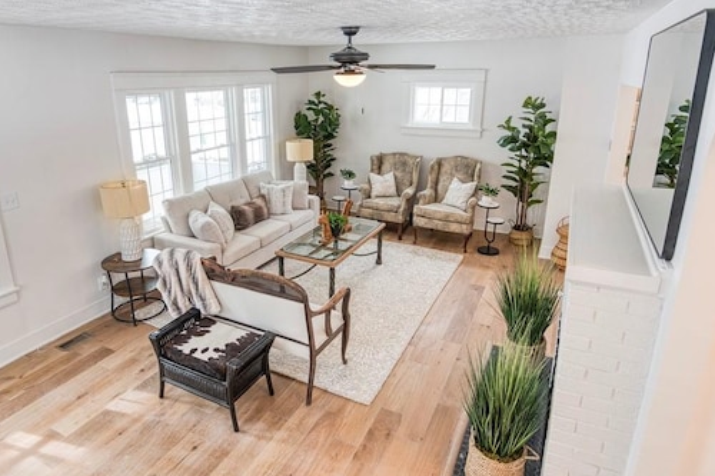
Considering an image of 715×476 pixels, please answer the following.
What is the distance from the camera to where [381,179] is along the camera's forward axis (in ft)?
21.8

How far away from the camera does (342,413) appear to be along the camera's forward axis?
322 cm

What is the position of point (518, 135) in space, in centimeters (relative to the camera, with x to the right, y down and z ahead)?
(196, -126, 569)

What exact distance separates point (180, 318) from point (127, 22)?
2.07 meters

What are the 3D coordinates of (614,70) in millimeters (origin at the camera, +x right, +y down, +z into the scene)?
(2617, -1712, 4746)

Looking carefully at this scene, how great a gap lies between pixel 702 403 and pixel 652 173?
39.0 inches

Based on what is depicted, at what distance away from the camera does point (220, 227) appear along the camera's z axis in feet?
15.7

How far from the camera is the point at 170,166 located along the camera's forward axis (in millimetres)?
5082

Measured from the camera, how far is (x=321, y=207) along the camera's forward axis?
713 centimetres

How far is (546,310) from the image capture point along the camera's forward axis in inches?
119

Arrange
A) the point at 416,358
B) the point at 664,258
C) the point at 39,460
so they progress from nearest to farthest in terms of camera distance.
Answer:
the point at 664,258
the point at 39,460
the point at 416,358

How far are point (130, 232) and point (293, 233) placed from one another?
1.99 m

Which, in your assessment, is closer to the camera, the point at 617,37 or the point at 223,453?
the point at 223,453

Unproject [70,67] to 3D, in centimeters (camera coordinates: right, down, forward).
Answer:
(-236, -140, 380)

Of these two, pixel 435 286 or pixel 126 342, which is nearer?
pixel 126 342

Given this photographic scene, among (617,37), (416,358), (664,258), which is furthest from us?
(617,37)

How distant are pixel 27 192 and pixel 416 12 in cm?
323

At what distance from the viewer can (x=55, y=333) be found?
4.00 metres

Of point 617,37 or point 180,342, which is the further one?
point 617,37

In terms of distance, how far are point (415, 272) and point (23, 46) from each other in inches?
162

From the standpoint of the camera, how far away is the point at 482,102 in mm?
6225

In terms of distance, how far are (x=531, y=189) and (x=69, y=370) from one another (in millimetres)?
5139

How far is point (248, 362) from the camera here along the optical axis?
9.98 feet
